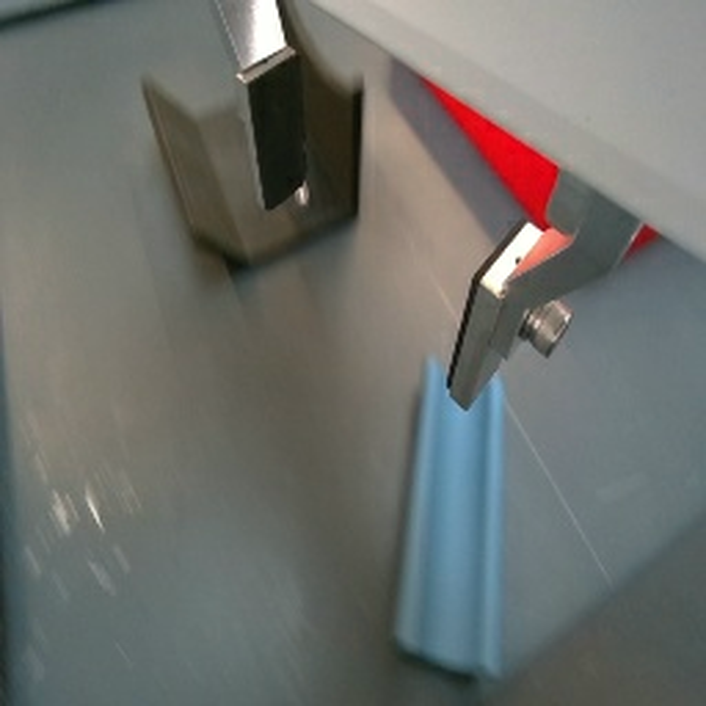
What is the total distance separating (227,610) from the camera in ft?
0.621

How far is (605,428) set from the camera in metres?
0.229

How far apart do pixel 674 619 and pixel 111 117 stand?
16.07 inches

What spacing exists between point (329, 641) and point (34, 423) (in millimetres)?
174

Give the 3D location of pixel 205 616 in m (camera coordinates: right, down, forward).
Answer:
(-0.061, 0.087, 0.188)

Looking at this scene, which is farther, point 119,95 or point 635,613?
point 119,95

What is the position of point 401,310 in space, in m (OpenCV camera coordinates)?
(0.034, -0.019, 0.258)

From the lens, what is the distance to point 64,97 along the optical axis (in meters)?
0.336

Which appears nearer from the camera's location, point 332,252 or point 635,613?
point 635,613

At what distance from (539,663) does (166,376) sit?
0.678 feet

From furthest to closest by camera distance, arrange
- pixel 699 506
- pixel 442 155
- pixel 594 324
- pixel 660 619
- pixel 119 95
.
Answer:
pixel 119 95 > pixel 442 155 > pixel 594 324 > pixel 699 506 > pixel 660 619

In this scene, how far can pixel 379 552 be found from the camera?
0.658ft

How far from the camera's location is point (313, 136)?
29.9 cm

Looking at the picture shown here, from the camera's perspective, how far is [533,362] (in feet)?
0.803

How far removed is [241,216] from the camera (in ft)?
0.912

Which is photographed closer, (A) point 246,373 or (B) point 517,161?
(A) point 246,373

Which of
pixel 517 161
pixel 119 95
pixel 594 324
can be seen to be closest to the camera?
pixel 594 324

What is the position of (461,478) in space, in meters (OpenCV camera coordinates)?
(0.055, 0.044, 0.203)

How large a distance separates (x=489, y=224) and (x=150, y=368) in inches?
8.77

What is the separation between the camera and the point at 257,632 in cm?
18.6

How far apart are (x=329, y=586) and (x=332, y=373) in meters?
0.084

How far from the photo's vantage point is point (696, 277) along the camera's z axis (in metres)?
0.273

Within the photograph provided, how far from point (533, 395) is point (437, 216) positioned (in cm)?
11.1
